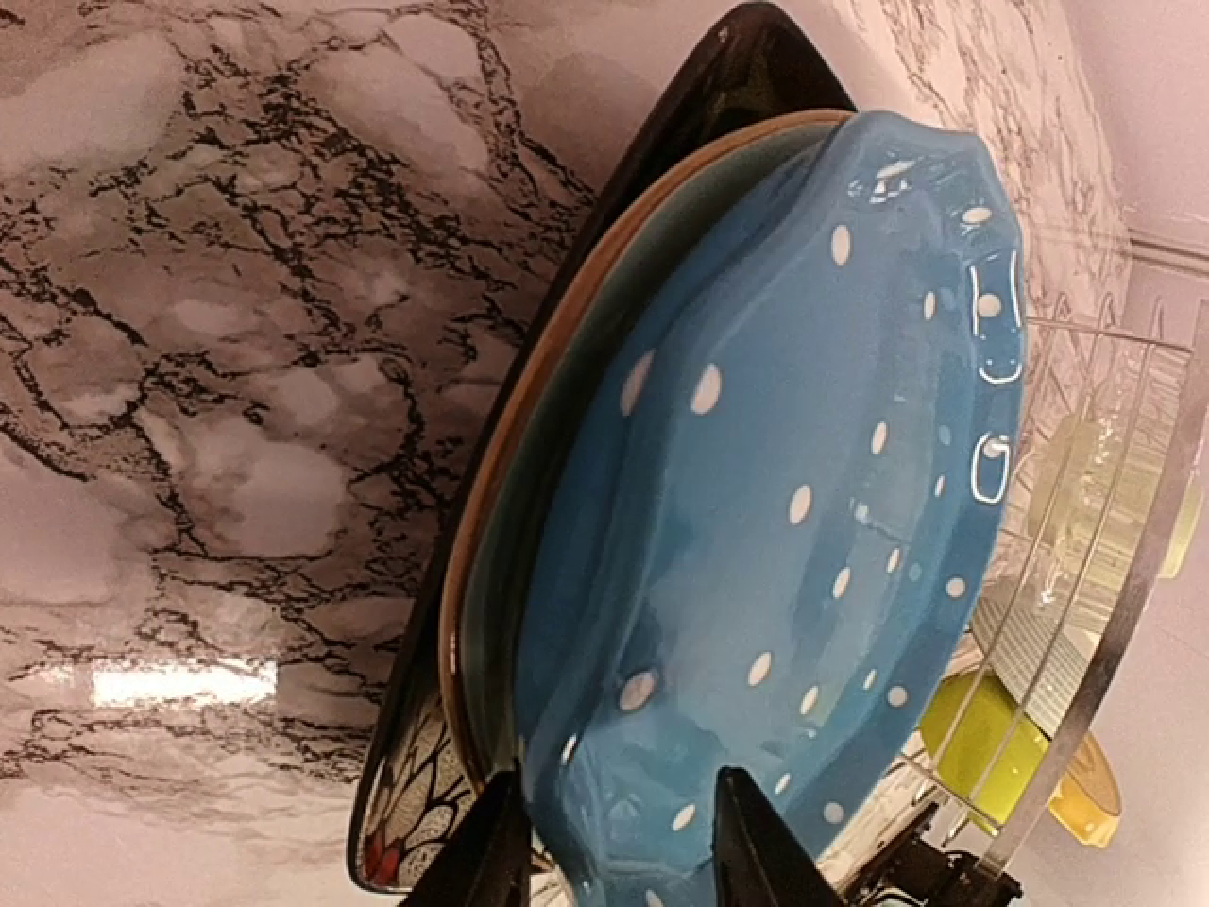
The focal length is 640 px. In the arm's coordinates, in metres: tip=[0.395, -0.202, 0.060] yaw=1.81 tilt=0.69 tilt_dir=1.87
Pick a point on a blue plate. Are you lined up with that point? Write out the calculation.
Blue plate: at (779, 505)
Going straight down, the gripper lands at: (466, 645)
Error right in the picture: about 0.045 m
Error up in the picture: about 0.034 m
Picture right, in the arm's axes = (cos(yaw), sin(yaw)) = (cos(1.81), sin(1.81)) = (-0.237, 0.972)
Picture up, in the arm's axes = (-sin(yaw), cos(yaw)) = (-0.972, -0.237)
Move = error right * picture right + error up * picture up = 0.045 * (-0.237, 0.972) + 0.034 * (-0.972, -0.237) = (-0.044, 0.036) m
Goal = tip + move = (0.395, -0.202) + (-0.044, 0.036) = (0.351, -0.166) m
Distance to move = sqrt((-0.044)^2 + 0.036^2) = 0.057 m
Lined up (within 0.02 m)? 0.057 >= 0.02, so no
